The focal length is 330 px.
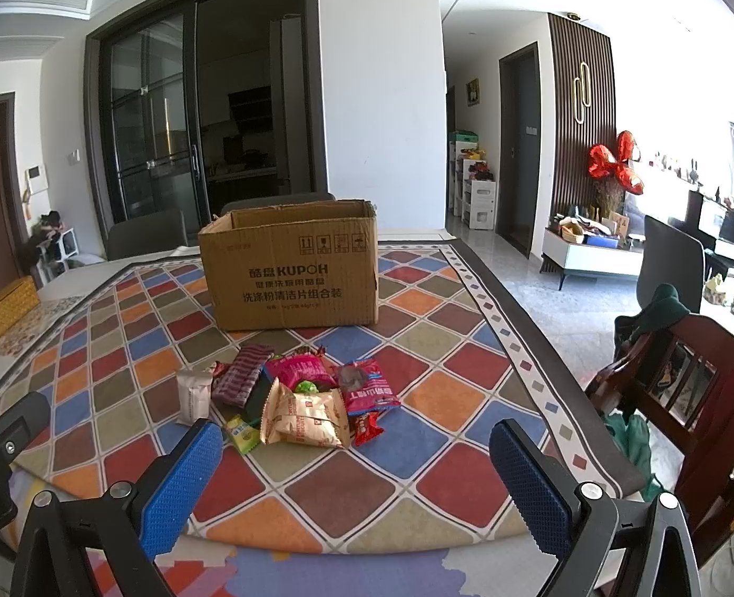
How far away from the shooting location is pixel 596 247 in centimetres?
197.8

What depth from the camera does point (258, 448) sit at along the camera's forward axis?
26.3 cm

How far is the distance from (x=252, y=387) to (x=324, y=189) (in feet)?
4.546

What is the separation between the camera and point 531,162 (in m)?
2.770

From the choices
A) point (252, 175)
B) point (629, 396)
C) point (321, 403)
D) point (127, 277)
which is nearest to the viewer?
point (321, 403)

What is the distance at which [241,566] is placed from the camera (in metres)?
0.158

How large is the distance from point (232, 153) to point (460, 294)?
12.152 feet

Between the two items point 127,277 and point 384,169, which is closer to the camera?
point 127,277

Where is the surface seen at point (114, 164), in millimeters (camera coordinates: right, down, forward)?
(-1588, -897, 1477)

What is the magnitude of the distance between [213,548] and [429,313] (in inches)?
15.85

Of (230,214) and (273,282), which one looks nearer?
(273,282)

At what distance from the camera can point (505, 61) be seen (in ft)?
8.489

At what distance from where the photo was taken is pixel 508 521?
18.4 centimetres

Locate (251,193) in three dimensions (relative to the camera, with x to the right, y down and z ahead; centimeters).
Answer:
(-127.1, -118.7, 332.7)

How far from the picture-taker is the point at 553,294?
83.95 inches

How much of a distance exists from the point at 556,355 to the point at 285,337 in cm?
36.1

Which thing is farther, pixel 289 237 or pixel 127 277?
pixel 127 277

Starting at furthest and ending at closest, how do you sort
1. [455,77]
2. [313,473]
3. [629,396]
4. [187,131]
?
[455,77] → [187,131] → [629,396] → [313,473]

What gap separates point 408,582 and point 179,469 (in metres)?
0.181

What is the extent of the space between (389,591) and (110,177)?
236.6 centimetres

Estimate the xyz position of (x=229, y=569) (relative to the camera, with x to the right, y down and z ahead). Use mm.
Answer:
(-96, 189, 153)

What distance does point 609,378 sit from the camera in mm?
379

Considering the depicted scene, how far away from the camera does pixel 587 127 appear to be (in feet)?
6.239
